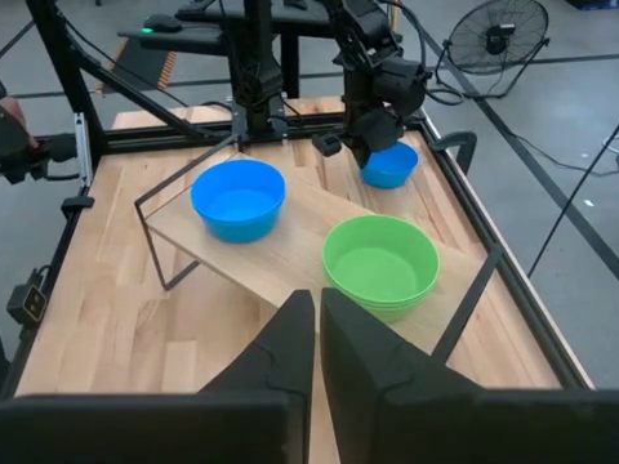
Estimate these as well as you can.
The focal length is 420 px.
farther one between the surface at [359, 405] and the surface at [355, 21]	The surface at [355, 21]
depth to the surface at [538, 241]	6.3 ft
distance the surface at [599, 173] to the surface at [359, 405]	8.8 ft
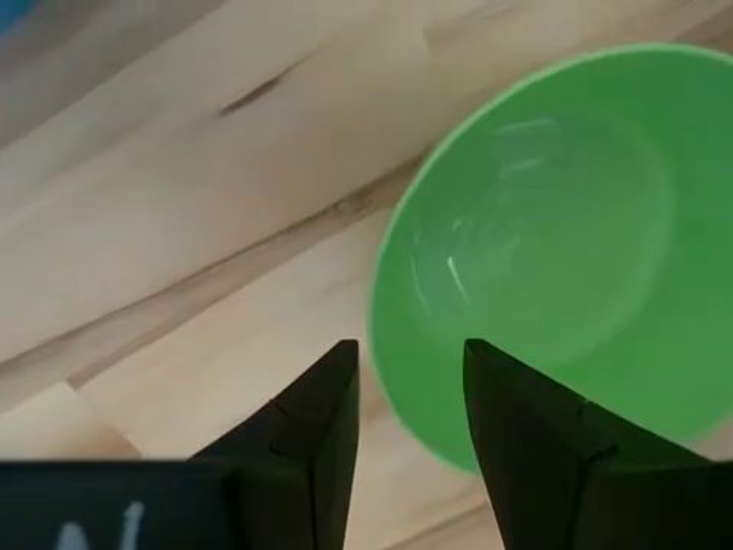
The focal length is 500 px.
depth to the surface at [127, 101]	0.4 ft
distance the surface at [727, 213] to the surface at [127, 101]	0.6 ft
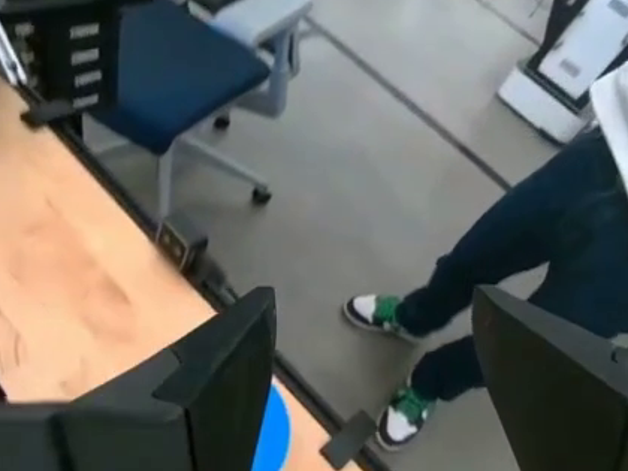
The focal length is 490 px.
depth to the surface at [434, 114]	7.9 ft
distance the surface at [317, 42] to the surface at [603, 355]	8.6 ft
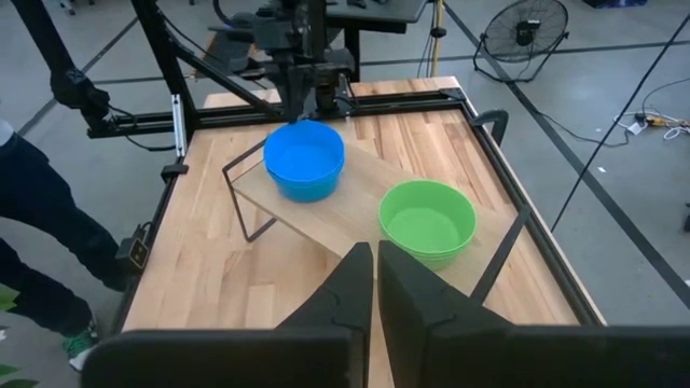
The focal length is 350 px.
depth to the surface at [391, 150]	2.8 ft
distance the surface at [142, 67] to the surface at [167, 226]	10.0 ft
